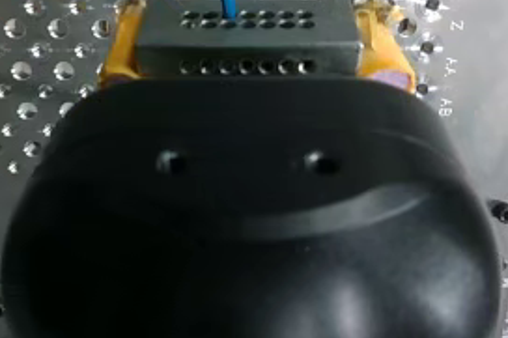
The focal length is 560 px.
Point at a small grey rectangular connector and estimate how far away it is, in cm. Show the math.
Location: (290, 36)
Edge pixels: (139, 32), (357, 32)
Apparent span = 357 − 139 = 218 px
True span ≈ 4.7 cm
Distance from the camera = focal length × true span ÷ apparent span = 560 × 4.7 ÷ 218 = 12.1 cm
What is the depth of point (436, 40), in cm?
26.2
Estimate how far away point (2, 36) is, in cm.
26.1
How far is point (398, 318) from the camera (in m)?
0.071
